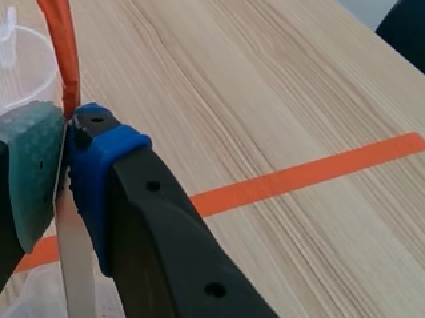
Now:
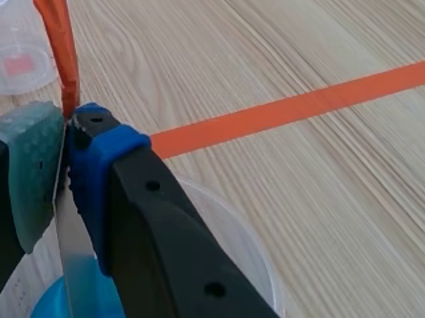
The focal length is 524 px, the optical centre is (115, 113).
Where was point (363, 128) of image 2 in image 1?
[299, 212]
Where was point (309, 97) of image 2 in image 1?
[257, 182]
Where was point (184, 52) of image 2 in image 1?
[152, 136]
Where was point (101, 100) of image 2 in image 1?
hidden
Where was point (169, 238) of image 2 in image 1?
on the gripper
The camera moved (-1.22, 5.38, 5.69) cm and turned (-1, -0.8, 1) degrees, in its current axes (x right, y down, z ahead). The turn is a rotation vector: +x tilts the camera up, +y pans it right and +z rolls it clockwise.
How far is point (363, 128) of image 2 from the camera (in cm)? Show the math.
Same point in image 1: (299, 212)
Lens distortion: small
With the camera's turn undone = (299, 212) rotated by (1, 0.8, -1) degrees = (308, 200)
Shift in y = 200 − 128 = 72 px
Pixels from centre = 200 − 113 = 87 px
Depth = (focal length × move down − pixels from centre × move ahead) / shift = (524 × 5.38 − 87 × 5.69) / 72 = (2819.12 − 495.03) / 72 = 2324.09 / 72 = 32.3 cm
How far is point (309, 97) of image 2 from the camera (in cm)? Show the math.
Same point in image 1: (257, 182)
Lens distortion: small
With the camera's turn undone = (257, 182) rotated by (1, 0.8, -1) degrees = (266, 170)
Shift in y = 170 − 97 = 73 px
Pixels from centre = 170 − 113 = 57 px
Depth = (focal length × move down − pixels from centre × move ahead) / shift = (524 × 5.38 − 57 × 5.69) / 73 = (2819.12 − 324.33) / 73 = 2494.79 / 73 = 34.2 cm
